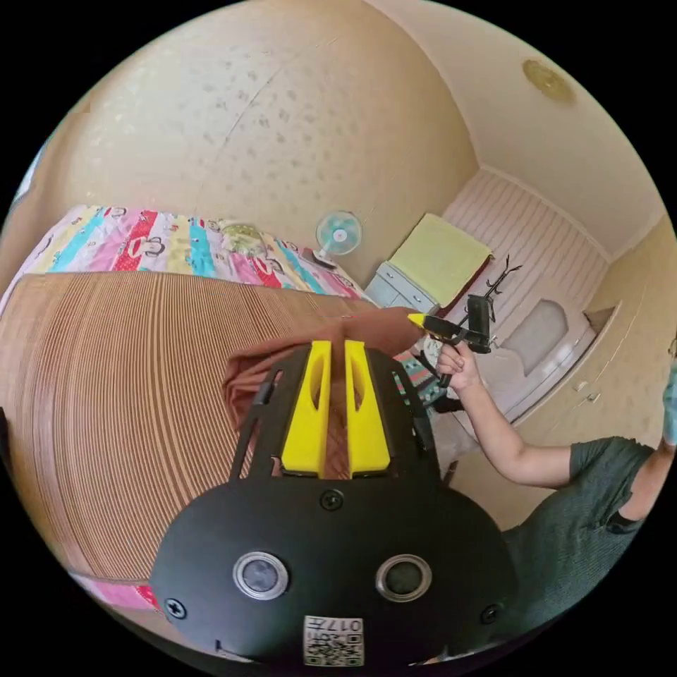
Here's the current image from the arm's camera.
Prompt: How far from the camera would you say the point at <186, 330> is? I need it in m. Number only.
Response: 0.536

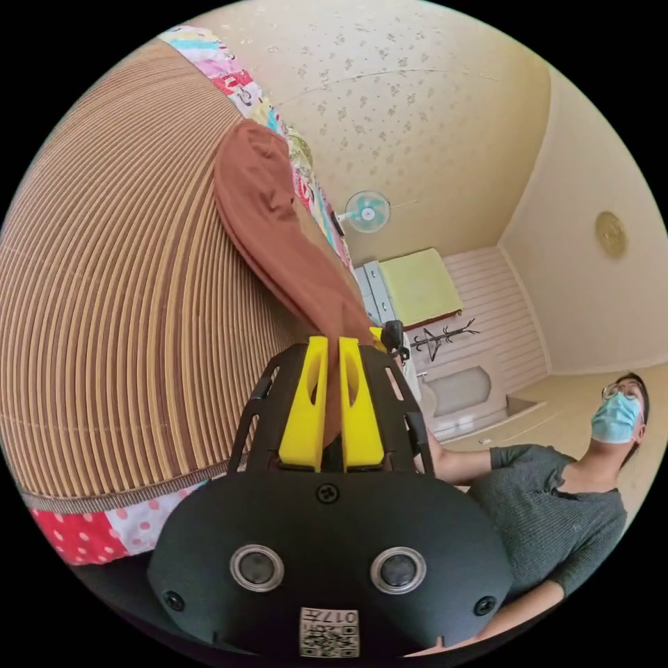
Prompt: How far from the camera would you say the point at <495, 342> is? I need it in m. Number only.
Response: 2.648

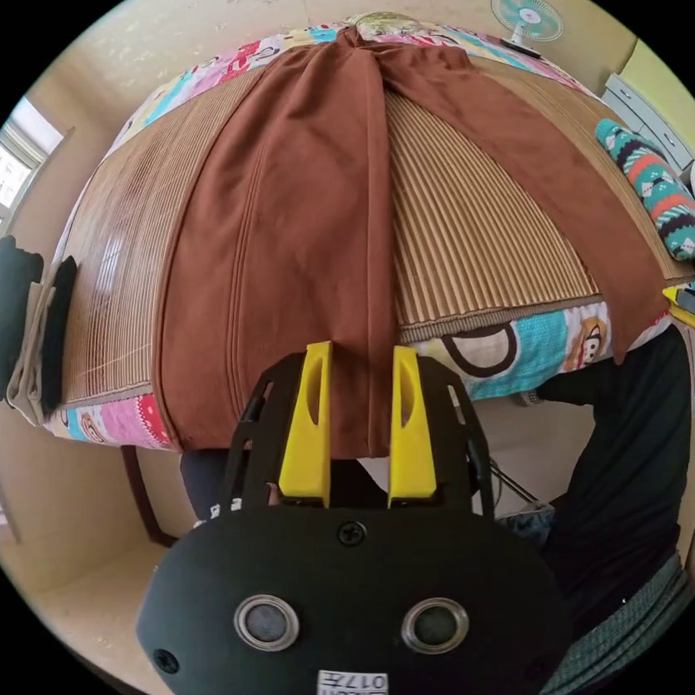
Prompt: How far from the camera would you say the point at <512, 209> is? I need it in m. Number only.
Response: 0.228

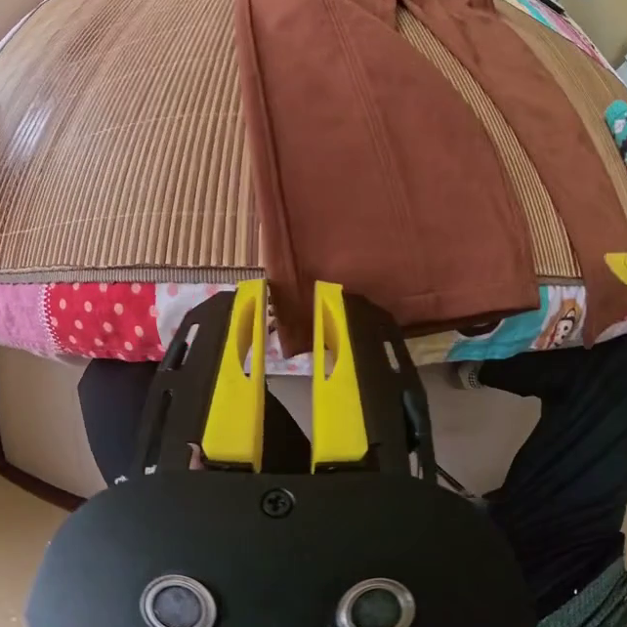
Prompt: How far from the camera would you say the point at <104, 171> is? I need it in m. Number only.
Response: 0.219

